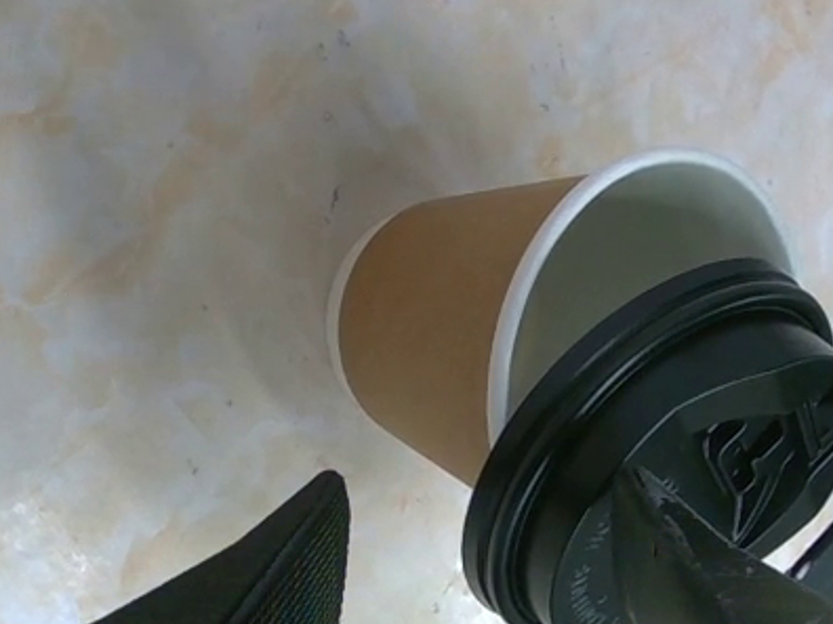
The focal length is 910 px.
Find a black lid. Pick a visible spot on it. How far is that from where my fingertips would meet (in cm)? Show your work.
Where the fingertips would meet: pixel (479, 492), depth ≈ 14.9 cm
Black lid: pixel (703, 379), depth ≈ 15.4 cm
Ahead = object depth − fingertip depth = 15.4 − 14.9 = 0.5 cm
Right of the fingertips ≈ 3.8 cm
Down from the fingertips ≈ -1.8 cm
Total distance = √(ahead² + right² + down²) = √(0.5² + 3.8² + (-1.8)²) = 4.2 cm
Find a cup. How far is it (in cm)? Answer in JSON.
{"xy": [480, 280], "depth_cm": 16.8}
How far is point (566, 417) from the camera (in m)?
0.15
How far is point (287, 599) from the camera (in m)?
0.10
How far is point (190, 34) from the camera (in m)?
0.20
